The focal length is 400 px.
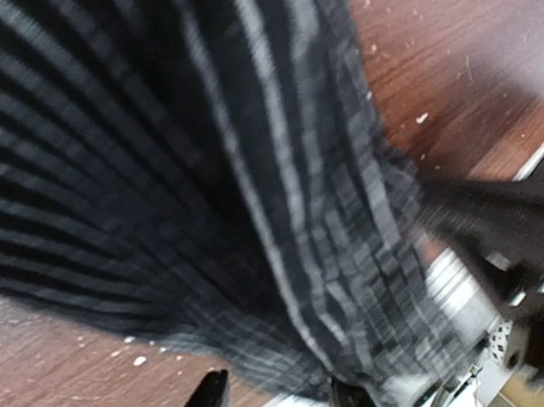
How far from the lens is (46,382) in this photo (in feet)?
0.33

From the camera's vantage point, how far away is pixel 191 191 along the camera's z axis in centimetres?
8.7

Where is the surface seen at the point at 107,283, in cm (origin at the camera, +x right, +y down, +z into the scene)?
(-4.0, 2.0, 9.2)

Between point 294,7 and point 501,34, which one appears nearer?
point 294,7

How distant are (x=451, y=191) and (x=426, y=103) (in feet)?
0.11

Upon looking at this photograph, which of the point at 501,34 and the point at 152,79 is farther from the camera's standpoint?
the point at 501,34

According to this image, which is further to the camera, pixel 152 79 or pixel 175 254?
pixel 175 254

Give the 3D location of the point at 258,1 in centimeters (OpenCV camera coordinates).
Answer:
(-0.3, -3.9, 7.1)

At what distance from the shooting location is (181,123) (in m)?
0.08

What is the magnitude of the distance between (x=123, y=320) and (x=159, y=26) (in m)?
0.07

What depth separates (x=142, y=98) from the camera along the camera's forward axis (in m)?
0.07

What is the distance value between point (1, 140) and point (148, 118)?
2.9 centimetres

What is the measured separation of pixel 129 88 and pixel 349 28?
2.35 inches

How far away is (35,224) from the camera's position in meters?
0.07

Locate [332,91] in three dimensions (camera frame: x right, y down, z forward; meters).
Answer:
(0.014, -0.027, 0.092)

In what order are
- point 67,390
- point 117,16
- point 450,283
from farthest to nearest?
point 450,283
point 67,390
point 117,16

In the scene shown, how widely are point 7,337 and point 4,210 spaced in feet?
0.13

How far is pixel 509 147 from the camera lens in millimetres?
217

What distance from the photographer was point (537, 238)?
0.12 meters

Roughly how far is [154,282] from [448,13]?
124mm

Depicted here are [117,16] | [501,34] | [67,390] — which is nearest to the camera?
[117,16]

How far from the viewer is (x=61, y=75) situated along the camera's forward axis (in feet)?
0.20

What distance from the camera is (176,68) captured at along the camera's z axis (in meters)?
0.07
